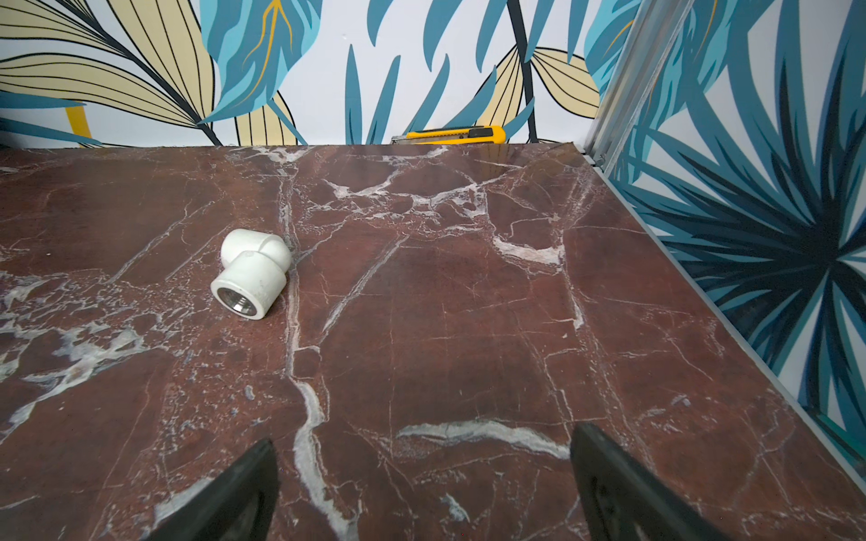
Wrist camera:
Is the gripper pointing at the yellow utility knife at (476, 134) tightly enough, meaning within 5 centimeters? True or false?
False
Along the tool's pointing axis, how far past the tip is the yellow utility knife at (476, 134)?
Around 38.7 centimeters forward.
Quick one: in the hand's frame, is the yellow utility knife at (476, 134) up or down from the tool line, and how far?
It's 5.3 centimeters up in the gripper's frame.
